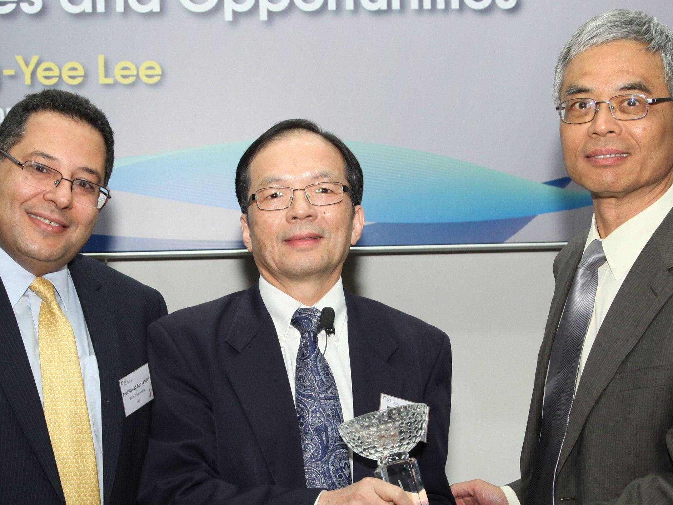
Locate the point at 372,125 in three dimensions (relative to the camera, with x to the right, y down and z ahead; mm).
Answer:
(116, -412, 3201)

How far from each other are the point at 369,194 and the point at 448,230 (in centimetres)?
29

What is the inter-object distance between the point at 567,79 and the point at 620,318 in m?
0.53

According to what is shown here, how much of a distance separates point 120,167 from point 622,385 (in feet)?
6.23

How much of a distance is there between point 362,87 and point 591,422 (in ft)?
5.50

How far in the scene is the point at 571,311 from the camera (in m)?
2.06

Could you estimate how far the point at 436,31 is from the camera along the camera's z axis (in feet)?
10.7

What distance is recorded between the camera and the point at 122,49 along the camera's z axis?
124 inches

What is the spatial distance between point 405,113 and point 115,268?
118 centimetres

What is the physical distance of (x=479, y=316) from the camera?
3.56 metres

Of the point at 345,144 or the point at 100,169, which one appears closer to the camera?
the point at 100,169

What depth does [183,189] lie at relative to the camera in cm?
315

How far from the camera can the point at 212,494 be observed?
5.85 feet

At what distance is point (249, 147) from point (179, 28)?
1.00 metres

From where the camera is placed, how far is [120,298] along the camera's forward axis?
227cm

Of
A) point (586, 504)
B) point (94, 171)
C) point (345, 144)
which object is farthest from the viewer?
point (345, 144)

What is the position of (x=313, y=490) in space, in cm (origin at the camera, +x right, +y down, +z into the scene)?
(-4, 45, 176)

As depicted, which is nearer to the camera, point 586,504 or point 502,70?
point 586,504

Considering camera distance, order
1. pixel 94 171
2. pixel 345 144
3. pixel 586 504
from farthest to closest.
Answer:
pixel 345 144, pixel 94 171, pixel 586 504

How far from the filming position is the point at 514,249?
10.7ft

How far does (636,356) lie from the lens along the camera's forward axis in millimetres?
1822

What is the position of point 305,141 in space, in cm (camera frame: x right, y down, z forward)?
(-7, -23, 204)

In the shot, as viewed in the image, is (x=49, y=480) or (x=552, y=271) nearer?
(x=49, y=480)
